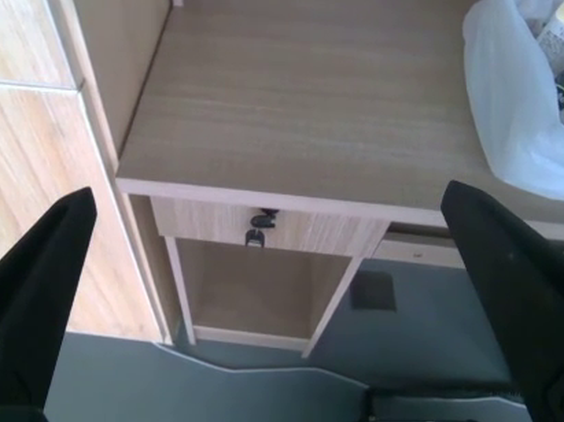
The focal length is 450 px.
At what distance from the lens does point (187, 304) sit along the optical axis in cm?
82.3

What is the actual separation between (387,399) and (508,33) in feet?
2.687

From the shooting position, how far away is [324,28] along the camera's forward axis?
2.090 ft

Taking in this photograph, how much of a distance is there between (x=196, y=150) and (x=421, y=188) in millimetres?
241

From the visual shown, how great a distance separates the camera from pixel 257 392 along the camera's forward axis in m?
1.014

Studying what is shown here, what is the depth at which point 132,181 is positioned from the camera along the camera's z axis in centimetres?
46.1

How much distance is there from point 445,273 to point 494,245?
3.960 ft

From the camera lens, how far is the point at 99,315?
0.850 m

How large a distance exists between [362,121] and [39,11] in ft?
1.167

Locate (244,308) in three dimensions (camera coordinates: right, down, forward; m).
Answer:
(-0.083, 0.216, 0.990)

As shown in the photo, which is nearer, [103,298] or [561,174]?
[561,174]

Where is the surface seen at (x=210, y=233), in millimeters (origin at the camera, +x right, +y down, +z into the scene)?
(-90, 29, 559)

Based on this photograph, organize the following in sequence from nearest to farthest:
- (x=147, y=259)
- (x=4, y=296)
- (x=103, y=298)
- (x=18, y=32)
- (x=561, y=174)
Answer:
(x=4, y=296), (x=18, y=32), (x=561, y=174), (x=147, y=259), (x=103, y=298)

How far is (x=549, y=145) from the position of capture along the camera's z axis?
1.428 ft

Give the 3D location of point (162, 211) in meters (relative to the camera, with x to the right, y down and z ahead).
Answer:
(-0.142, 0.001, 0.526)

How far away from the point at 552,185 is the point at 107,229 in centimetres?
49.4

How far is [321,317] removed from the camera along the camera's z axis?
845mm

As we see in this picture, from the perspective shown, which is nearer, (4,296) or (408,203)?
(4,296)

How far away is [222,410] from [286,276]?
32.8 cm

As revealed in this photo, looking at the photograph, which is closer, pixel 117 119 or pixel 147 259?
pixel 117 119

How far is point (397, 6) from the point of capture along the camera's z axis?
685mm

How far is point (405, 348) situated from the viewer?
1112 millimetres

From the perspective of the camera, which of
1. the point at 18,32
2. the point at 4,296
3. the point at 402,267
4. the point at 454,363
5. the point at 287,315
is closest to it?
the point at 4,296
